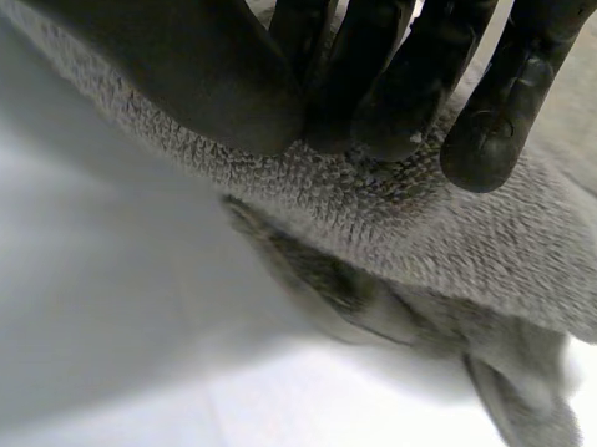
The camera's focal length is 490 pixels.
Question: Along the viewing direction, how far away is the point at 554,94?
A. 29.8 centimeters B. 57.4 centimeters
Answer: B

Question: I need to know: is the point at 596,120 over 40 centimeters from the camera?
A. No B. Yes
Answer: B

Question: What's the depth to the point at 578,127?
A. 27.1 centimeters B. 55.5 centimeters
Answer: B

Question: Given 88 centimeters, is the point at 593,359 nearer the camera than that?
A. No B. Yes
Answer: B

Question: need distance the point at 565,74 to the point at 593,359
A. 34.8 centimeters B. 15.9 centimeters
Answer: A

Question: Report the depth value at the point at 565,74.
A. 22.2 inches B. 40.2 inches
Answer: A

